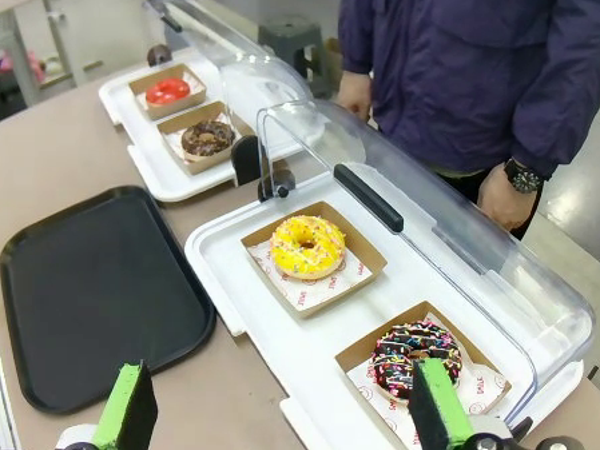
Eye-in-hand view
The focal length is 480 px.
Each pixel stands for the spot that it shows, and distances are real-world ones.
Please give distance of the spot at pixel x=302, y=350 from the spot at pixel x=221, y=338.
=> 3.9 inches.
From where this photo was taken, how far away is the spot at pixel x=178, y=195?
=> 27.5 inches.
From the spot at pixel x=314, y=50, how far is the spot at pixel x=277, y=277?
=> 65.7 inches.
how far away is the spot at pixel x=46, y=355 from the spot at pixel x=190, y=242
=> 9.6 inches.
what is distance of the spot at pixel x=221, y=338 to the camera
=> 21.6 inches.
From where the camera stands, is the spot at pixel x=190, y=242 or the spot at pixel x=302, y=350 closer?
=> The spot at pixel x=302, y=350.
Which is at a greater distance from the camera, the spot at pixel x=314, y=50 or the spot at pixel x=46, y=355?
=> The spot at pixel x=314, y=50.
